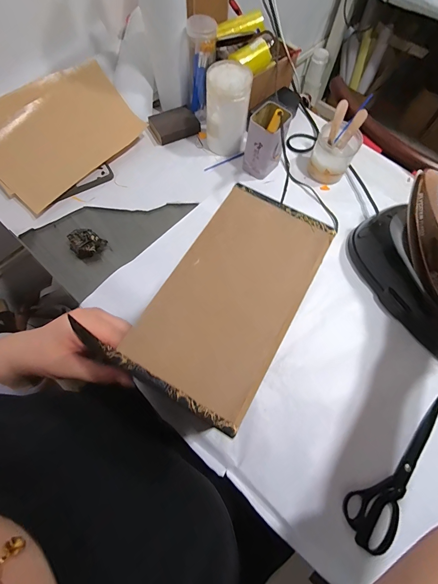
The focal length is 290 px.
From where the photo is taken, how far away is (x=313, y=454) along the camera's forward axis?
43.2cm

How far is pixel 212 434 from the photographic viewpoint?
1.426 ft

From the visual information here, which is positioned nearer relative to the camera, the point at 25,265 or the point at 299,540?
the point at 299,540

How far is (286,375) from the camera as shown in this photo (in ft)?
1.57

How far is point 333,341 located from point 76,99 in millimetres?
706

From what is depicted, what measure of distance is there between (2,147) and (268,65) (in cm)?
56.2

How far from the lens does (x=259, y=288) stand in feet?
0.82

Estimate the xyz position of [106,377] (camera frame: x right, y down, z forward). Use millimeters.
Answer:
(-111, 84, 288)

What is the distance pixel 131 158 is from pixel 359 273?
53.5cm

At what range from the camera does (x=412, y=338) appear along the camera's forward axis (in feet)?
1.64

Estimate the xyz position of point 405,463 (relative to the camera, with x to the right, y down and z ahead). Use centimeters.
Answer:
(27.2, 25.0, 42.6)

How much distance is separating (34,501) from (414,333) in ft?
1.97

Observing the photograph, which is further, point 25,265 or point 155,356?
point 25,265

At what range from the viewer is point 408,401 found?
467 millimetres

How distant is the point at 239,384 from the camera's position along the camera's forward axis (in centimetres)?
21.7

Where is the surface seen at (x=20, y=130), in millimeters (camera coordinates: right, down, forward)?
(-389, -315, 571)

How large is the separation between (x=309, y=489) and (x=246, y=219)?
38.7cm

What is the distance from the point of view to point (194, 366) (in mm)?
224

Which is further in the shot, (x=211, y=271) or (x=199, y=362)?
(x=211, y=271)

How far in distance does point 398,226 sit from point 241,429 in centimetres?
41.7

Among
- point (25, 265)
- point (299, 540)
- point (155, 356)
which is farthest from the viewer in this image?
point (25, 265)

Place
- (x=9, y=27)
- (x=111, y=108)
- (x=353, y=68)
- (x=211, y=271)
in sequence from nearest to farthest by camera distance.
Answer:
(x=211, y=271), (x=9, y=27), (x=111, y=108), (x=353, y=68)

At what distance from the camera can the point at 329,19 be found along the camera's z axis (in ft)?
4.26
